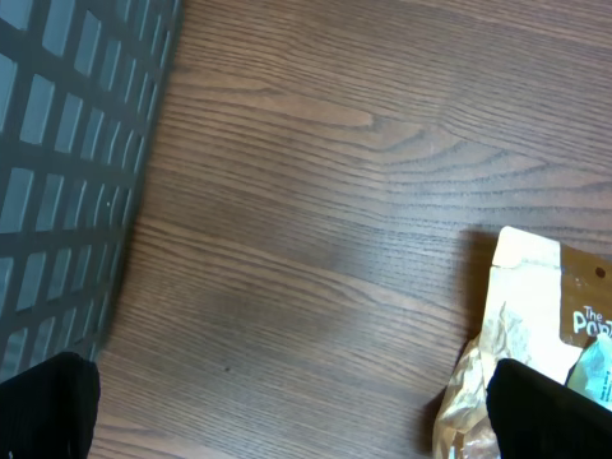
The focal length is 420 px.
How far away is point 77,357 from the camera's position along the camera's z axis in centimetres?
9.1

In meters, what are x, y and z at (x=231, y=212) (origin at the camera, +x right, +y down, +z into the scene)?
(-0.058, -0.013, 0.319)

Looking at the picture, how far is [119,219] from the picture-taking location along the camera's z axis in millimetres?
272

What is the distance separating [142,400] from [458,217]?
0.28 meters

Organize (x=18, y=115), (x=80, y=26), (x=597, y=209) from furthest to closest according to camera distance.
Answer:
(x=597, y=209) → (x=80, y=26) → (x=18, y=115)

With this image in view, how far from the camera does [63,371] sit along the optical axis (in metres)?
0.08

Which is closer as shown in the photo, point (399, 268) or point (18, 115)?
point (18, 115)

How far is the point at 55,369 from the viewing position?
82mm

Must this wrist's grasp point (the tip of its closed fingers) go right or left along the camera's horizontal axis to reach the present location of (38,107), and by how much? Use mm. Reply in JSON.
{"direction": "left", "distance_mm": 101}

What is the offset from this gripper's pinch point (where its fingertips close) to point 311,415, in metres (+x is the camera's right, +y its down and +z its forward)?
(0.009, 0.109, 0.224)

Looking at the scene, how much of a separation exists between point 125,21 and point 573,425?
0.25m

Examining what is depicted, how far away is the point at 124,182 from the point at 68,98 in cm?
9.1

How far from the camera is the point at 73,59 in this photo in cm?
17.6

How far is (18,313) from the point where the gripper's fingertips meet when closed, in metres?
0.14

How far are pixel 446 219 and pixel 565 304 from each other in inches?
3.66

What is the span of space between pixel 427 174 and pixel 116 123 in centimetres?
21.6

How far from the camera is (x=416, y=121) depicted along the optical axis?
314 millimetres

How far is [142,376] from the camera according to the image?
0.32m

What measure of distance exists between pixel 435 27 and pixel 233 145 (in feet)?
0.58

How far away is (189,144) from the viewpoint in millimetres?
319

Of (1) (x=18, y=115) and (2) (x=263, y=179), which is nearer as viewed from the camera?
(1) (x=18, y=115)

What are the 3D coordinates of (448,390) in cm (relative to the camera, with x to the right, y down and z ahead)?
(10.5, 11.9, 30.9)

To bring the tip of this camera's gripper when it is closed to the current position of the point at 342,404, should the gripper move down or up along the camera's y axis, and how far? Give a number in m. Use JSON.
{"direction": "down", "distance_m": 0.100}

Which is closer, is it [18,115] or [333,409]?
[18,115]

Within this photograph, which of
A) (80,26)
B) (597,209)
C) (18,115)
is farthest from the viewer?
(597,209)

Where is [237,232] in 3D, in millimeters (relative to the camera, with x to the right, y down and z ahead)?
(-53, 3, 319)

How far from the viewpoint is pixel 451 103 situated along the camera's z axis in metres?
0.31
